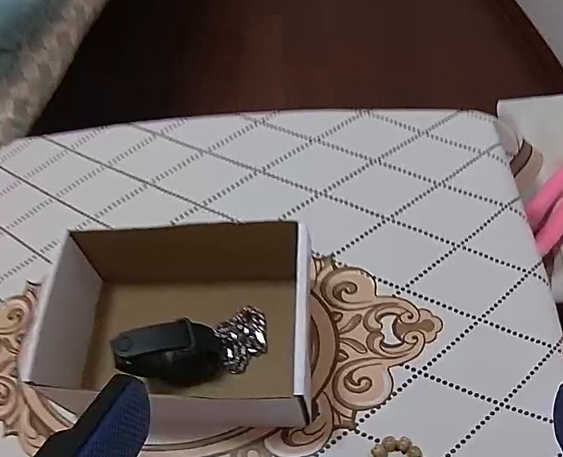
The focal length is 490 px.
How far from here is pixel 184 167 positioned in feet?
1.50

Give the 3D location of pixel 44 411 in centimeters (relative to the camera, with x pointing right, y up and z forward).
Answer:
(-18.7, -13.7, 32.5)

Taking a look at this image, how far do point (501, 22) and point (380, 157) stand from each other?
4.188 ft

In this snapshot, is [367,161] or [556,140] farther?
[556,140]

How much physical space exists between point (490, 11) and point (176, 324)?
1574mm

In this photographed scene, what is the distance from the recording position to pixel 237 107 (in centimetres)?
119.6

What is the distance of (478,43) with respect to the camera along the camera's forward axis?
51.30 inches

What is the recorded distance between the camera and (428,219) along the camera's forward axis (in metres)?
0.39

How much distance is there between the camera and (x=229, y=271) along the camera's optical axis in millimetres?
365

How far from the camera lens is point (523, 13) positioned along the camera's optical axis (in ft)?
4.17

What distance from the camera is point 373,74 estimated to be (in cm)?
123.2

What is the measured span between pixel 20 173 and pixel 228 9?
1238 mm

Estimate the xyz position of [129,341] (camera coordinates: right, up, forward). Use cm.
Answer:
(-9.8, -7.0, 29.4)

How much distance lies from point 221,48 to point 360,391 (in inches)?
49.61

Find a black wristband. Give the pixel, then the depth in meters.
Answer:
(157, 340), 0.297 meters

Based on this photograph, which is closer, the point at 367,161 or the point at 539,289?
the point at 539,289

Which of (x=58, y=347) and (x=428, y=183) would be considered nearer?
(x=58, y=347)

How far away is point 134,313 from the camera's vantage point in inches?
14.44

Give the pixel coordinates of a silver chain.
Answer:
[246,330]
